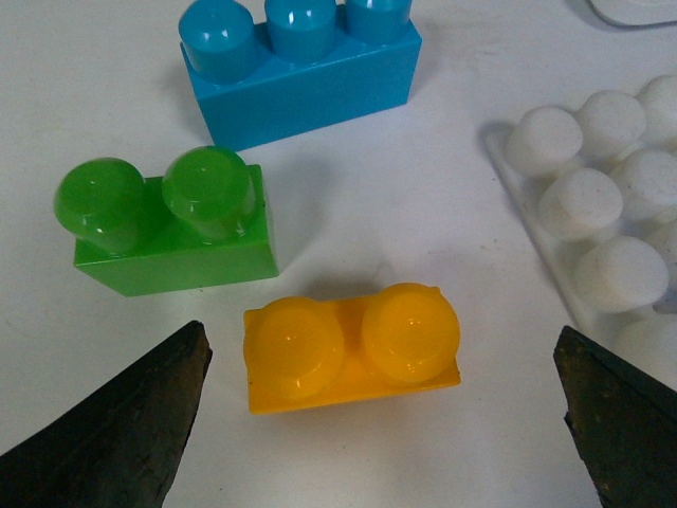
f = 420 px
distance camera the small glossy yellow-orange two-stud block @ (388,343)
The camera is 11.0 cm from the small glossy yellow-orange two-stud block @ (388,343).

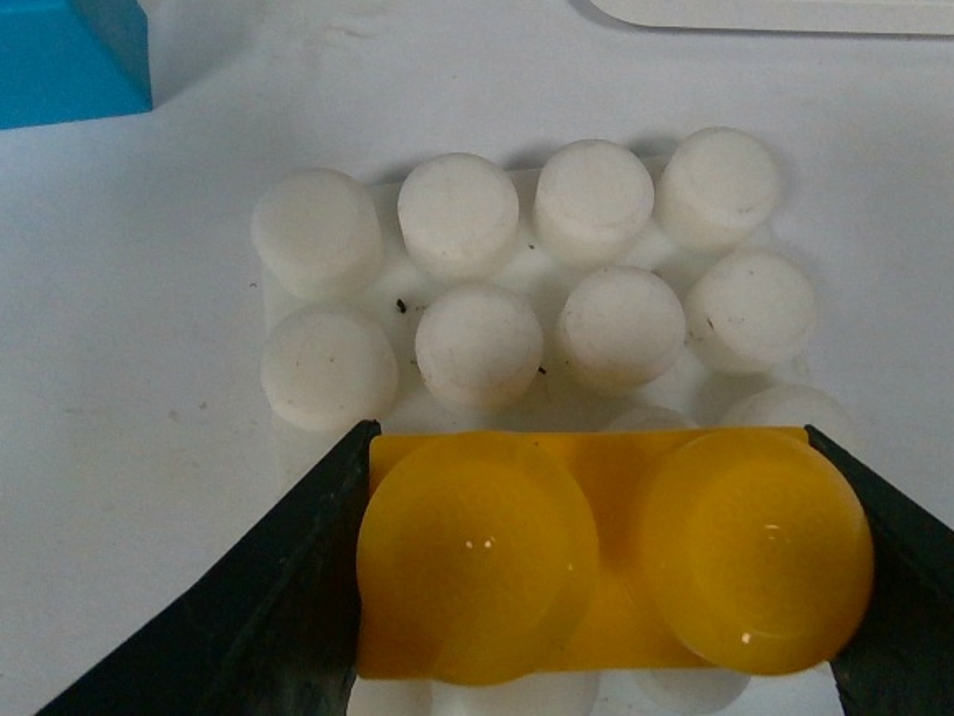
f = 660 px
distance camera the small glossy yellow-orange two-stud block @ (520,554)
The camera is 6.7 cm from the small glossy yellow-orange two-stud block @ (520,554).

